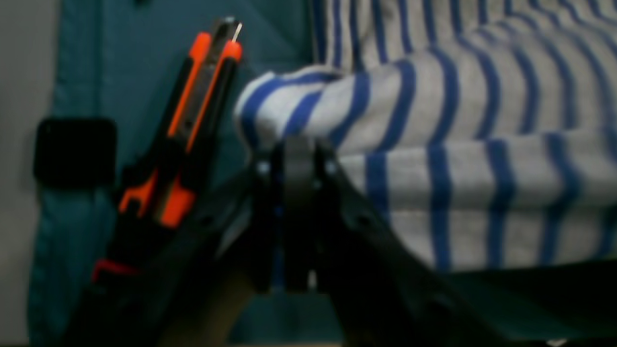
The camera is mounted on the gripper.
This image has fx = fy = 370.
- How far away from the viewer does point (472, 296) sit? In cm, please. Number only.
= 22.0
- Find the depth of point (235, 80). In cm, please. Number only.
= 24.7
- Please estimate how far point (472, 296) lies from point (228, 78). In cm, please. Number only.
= 20.4
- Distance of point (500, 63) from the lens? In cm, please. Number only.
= 23.1
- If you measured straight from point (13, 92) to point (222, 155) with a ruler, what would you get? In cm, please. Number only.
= 15.7
